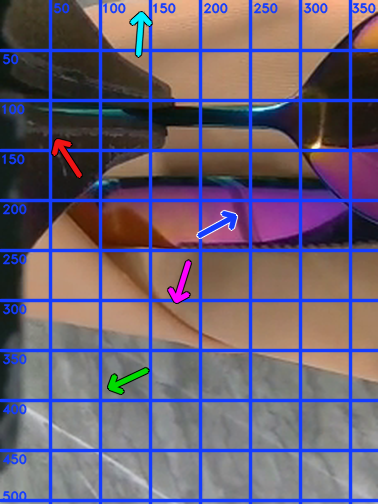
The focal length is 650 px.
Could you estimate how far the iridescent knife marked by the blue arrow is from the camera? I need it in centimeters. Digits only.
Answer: 15.7
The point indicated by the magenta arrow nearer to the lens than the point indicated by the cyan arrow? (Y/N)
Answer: N
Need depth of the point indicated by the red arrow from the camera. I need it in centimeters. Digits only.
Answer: 8.3
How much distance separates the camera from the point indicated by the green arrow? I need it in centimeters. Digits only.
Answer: 21.8
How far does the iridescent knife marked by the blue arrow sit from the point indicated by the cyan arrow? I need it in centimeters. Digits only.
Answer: 5.3
